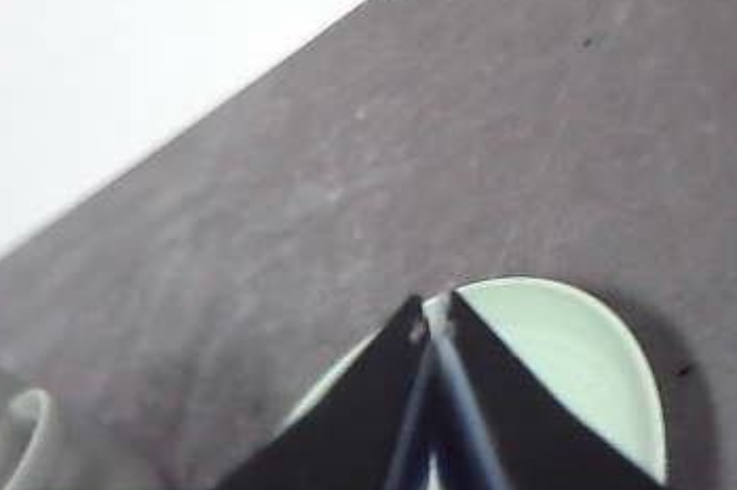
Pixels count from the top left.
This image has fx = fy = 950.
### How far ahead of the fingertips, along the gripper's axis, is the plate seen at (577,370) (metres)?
That'd be 0.186 metres.

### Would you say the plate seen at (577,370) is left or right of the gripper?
right

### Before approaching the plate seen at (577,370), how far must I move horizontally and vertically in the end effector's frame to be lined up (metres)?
Move 0.054 metres to the right and 0.140 metres down.

